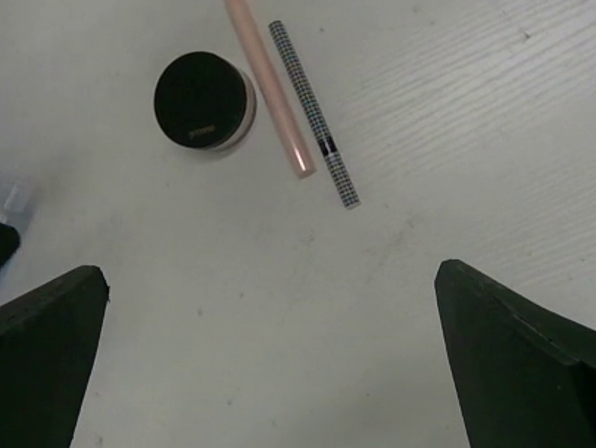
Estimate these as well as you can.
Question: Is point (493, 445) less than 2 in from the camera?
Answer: No.

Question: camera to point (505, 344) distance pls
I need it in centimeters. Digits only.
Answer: 10.4

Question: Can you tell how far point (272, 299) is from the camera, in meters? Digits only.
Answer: 0.381

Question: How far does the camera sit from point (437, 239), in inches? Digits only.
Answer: 13.8

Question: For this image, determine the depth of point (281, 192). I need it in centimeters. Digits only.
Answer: 37.7

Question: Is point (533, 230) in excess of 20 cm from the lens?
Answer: Yes.

